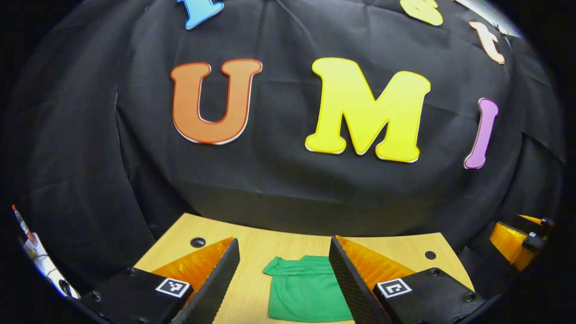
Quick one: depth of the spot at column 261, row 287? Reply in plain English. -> The spot at column 261, row 287 appears at a camera distance of 39.2 cm.
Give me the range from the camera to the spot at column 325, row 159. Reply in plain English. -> In camera coordinates, the spot at column 325, row 159 has a depth of 51.2 cm.
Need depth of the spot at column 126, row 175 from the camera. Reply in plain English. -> The range from the camera to the spot at column 126, row 175 is 54.0 cm.
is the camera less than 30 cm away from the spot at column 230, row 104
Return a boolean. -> False
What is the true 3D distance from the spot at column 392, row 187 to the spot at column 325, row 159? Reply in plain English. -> The spot at column 325, row 159 lies at a distance from the spot at column 392, row 187 of about 23.2 cm.
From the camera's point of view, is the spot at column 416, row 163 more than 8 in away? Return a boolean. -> True
